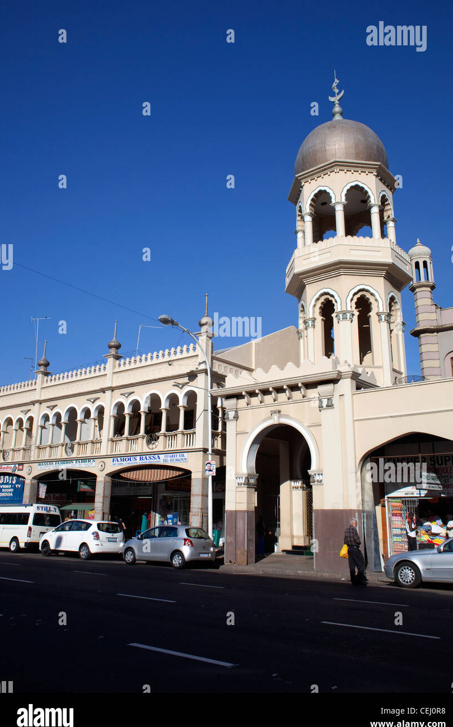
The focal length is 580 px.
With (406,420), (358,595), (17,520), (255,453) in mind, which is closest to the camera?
(358,595)

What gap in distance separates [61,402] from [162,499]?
9.40 metres

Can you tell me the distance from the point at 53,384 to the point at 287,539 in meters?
19.1

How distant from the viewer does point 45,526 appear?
94.4 feet

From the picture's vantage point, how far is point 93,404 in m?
33.5

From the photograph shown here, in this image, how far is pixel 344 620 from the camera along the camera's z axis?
9.33m

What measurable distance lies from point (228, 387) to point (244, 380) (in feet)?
2.42

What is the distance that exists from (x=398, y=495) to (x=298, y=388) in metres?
5.12

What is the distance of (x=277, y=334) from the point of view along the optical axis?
110 ft

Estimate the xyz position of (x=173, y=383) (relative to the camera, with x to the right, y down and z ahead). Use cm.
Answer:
(-262, 102, 2903)

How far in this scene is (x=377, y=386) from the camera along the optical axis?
857 inches

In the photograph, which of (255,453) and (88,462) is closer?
(255,453)

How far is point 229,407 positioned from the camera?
23532 millimetres

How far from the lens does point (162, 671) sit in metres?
5.92

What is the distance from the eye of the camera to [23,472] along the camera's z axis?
3742 cm

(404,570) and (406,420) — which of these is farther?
(406,420)

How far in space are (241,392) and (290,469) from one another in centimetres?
502

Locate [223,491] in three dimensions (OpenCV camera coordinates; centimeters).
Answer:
(-17, 643, 2935)

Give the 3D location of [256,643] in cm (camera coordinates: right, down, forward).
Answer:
(38, 354, 740)

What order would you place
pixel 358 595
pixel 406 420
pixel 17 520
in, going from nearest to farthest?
pixel 358 595
pixel 406 420
pixel 17 520

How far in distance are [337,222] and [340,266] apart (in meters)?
2.15

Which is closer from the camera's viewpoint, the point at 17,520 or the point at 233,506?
the point at 233,506

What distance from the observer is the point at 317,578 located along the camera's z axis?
18.6 meters
